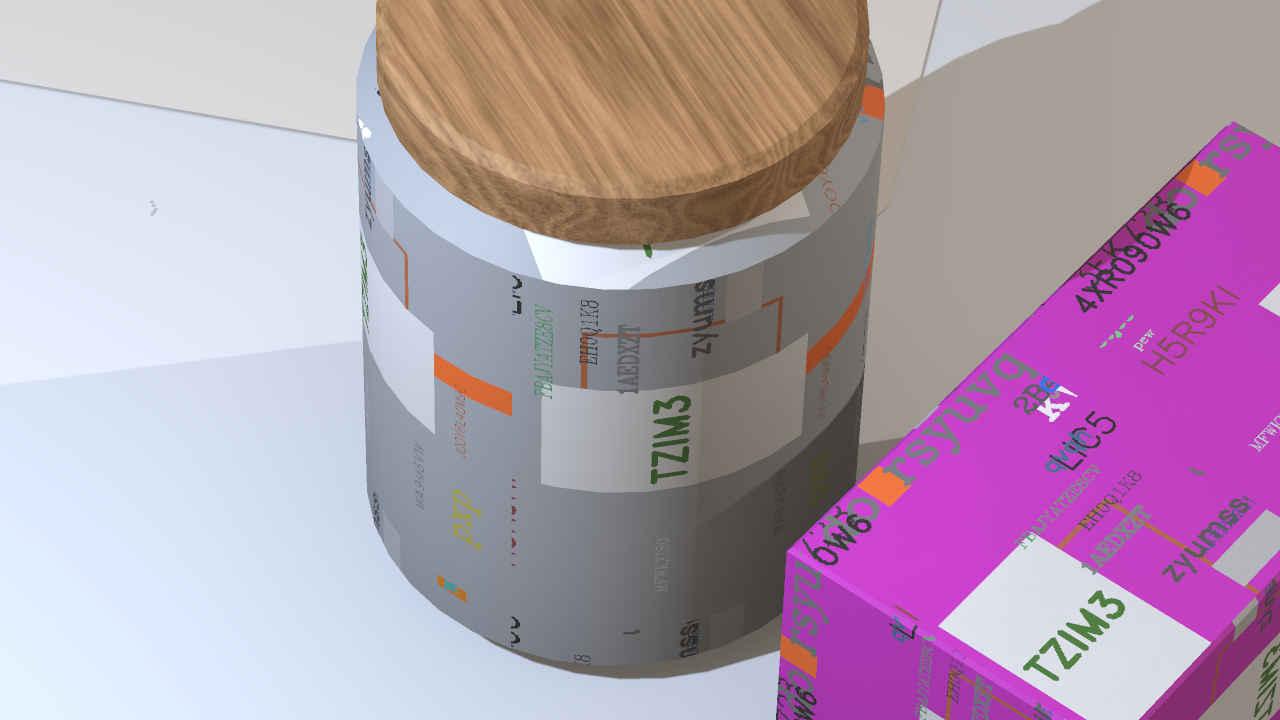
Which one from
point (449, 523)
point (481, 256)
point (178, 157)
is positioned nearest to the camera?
point (481, 256)

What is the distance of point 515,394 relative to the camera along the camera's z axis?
90.6 centimetres

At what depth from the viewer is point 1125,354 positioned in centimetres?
91.7

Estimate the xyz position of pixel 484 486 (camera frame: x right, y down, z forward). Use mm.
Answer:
(-27, 22, 929)

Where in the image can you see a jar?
[613, 307]

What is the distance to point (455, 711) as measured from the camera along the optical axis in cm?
95.7

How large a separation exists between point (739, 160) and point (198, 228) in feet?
0.62

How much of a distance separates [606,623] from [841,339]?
6.8 centimetres

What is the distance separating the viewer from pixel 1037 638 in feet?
2.87

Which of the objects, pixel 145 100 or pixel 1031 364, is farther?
pixel 145 100

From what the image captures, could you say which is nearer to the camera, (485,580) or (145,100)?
(485,580)

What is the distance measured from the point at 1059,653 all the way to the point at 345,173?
0.23 m

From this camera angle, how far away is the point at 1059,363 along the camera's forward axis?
915 millimetres

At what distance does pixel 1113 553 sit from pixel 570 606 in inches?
4.23

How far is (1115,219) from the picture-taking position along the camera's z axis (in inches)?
40.89

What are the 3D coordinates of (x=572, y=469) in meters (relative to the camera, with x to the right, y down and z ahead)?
(-0.011, 0.019, 0.917)

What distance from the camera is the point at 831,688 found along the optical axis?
90.4cm

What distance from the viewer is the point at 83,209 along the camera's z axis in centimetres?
103.5
